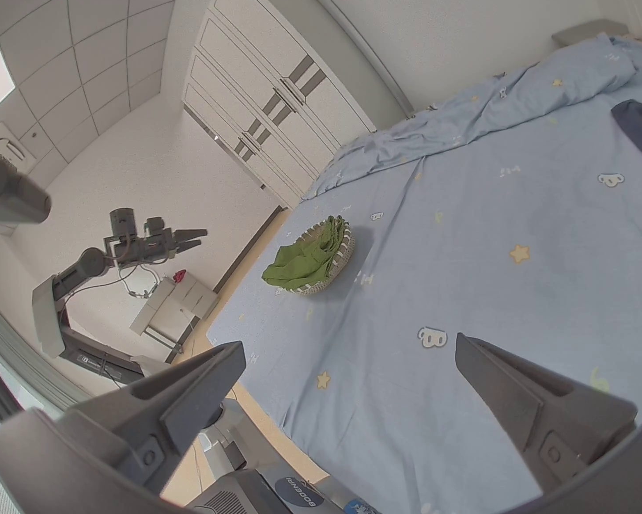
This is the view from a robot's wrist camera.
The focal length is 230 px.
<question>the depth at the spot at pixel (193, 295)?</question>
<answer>Estimated at 3.05 meters.</answer>
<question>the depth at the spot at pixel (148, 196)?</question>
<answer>Estimated at 2.85 meters.</answer>
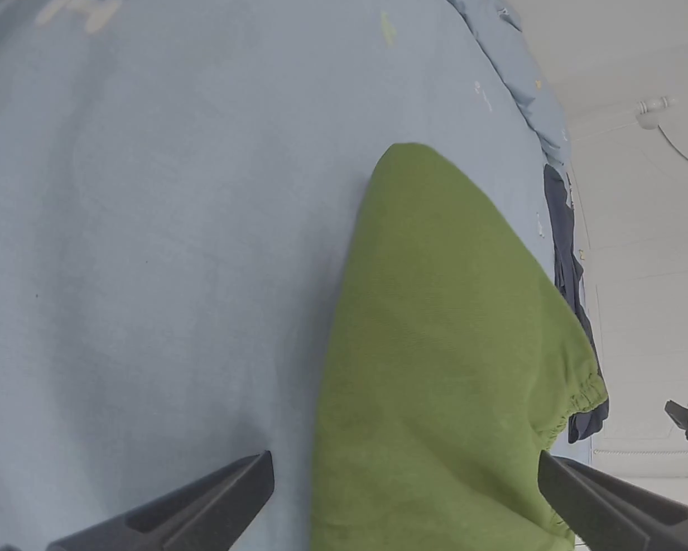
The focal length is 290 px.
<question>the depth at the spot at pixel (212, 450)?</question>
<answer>Estimated at 0.08 meters.</answer>
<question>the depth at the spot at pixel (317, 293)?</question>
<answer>Estimated at 0.12 meters.</answer>
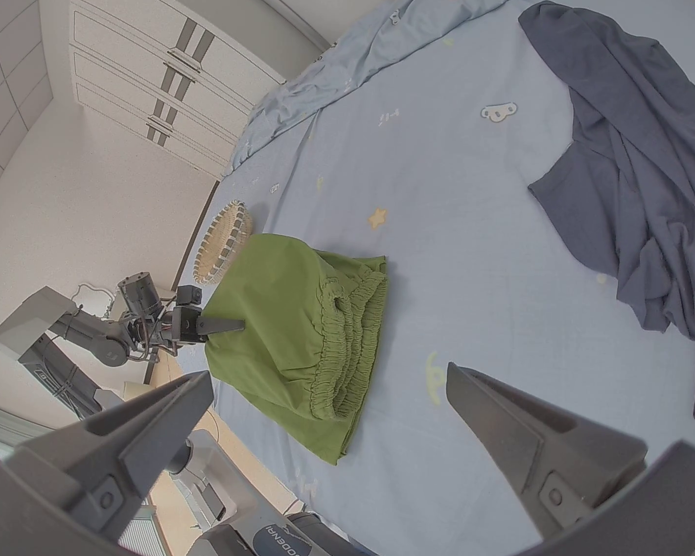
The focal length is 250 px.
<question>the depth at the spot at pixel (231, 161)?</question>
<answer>Estimated at 1.20 meters.</answer>
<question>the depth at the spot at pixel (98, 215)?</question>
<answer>Estimated at 2.21 meters.</answer>
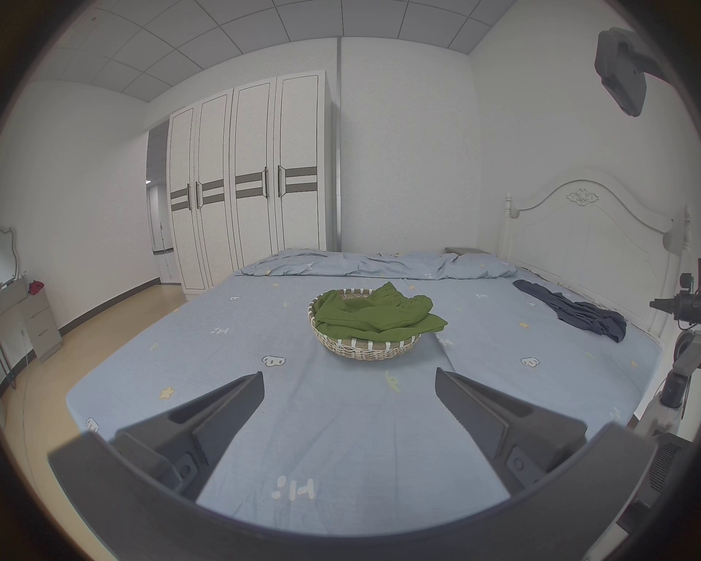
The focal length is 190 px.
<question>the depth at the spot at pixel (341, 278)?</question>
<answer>Estimated at 0.91 meters.</answer>
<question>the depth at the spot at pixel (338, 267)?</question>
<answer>Estimated at 0.96 meters.</answer>
